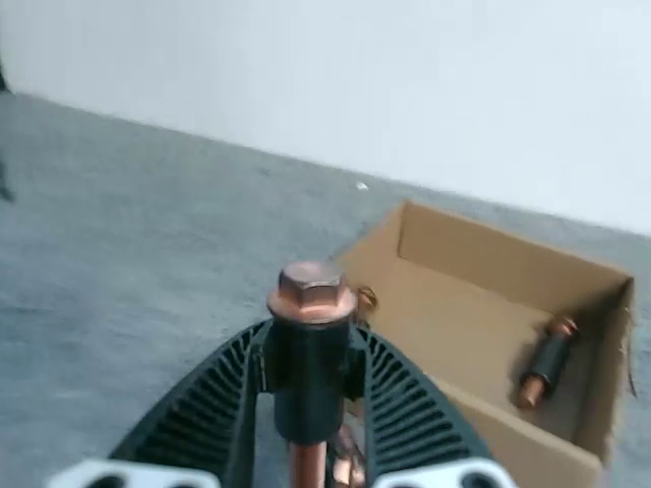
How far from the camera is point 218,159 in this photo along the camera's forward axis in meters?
0.508

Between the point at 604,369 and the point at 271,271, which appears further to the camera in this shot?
the point at 271,271

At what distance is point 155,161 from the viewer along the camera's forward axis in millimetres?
494

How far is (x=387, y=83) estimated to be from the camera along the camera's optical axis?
0.443m

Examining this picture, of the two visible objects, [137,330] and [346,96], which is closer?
[137,330]

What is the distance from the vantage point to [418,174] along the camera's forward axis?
477 mm

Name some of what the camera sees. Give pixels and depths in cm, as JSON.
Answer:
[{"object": "copper bolt", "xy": [308, 352], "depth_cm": 10.5}]

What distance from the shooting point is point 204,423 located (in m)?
0.086

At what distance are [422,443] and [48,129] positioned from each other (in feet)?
2.034

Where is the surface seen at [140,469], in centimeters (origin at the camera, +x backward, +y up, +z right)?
(-7.0, -3.4, -3.0)

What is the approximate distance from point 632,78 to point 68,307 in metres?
0.449

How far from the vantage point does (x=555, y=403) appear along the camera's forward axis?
253 millimetres

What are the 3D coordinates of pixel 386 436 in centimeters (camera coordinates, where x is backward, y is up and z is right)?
(-8.4, -3.5, 0.9)

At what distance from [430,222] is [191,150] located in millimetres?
312

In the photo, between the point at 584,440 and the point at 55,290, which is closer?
the point at 584,440

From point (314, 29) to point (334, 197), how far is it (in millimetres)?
162

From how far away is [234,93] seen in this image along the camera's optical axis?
1.688ft

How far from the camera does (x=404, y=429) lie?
86mm
